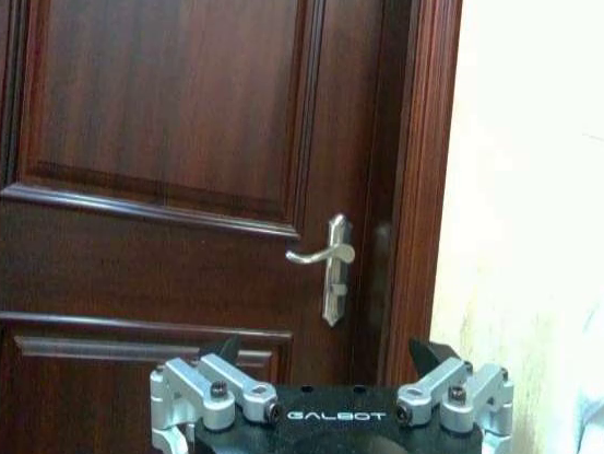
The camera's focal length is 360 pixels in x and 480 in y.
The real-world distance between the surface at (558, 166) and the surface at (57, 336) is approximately 0.819 m.
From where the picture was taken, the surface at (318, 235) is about 0.592 m away.
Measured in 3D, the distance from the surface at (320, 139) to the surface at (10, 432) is 0.553 m.
